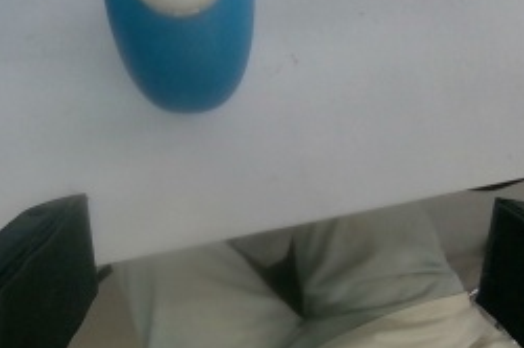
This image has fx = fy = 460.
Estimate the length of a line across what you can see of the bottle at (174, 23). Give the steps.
Actual size ≈ 4.8 cm
Endpoints: (110, 23), (252, 23)
Size in the image = 252 - 110 = 142 px
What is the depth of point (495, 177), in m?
0.36
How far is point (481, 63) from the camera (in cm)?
33.7
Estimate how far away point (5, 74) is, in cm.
30.5
